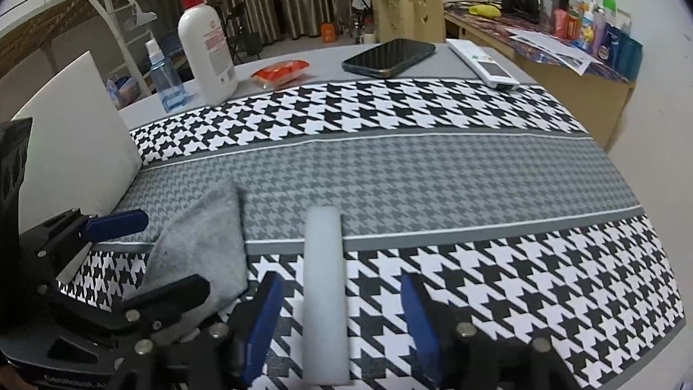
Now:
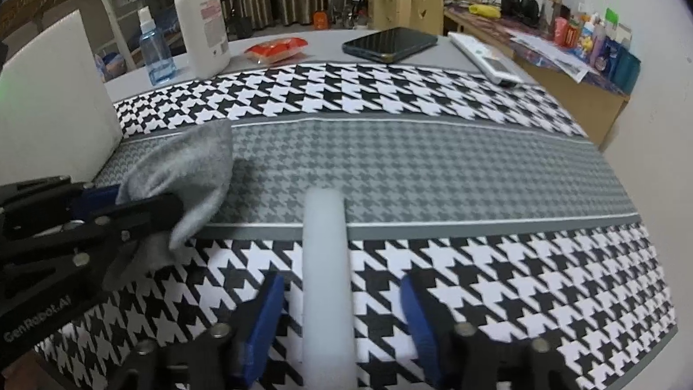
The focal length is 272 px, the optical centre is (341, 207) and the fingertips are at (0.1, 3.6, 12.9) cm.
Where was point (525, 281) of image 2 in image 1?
[513, 282]
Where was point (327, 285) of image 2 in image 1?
[323, 292]
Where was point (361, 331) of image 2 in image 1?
[355, 330]
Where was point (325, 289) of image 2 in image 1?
[322, 294]
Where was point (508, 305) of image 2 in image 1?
[494, 306]
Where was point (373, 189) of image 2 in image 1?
[368, 204]
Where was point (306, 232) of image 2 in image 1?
[306, 246]
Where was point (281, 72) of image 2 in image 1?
[286, 95]
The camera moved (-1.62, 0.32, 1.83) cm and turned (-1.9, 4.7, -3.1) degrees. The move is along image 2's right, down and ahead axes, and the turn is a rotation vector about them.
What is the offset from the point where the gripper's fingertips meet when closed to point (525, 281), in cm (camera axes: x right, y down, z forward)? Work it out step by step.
Same point in image 1: (513, 282)
Lens distortion: too large to triangulate
Depth by eye: about 12.3 cm
Right of the camera: about 10.4 cm
Down from the camera: about 4.2 cm
Offset = (right, down, depth) - fingertips = (10.4, 4.2, 12.3) - (0.1, 3.6, 12.9) = (10.3, 0.6, -0.6) cm
Between the fingers? no
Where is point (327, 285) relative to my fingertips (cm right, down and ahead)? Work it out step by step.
Same point in image 1: (323, 292)
Lens distortion: small
Without the rotation = (323, 292) rotated by (1.9, -4.7, 3.1) degrees = (296, 281)
Parallax in x = 296 - 327 = -31 px
Pixels from centre = 296 - 341 = -45 px
Depth = (focal length * move right - pixels from centre * move ahead) / parallax = (272 * (-1.62) - (-45) * 1.83) / (-31) = (-440.64 - (-82.35)) / (-31) = -358.29 / (-31) = 11.6 cm
Right of the camera = (x - centre x) * depth / focal length = (327 - 341) * 11.6 / 272 = -0.6 cm
Down from the camera = (y - centre y) * depth / focal length = (285 - 207) * 11.6 / 272 = 3.3 cm
Offset = (right, down, depth) - fingertips = (-0.6, 3.3, 11.6) - (0.1, 3.6, 12.9) = (-0.7, -0.3, -1.3) cm
Between the fingers? yes
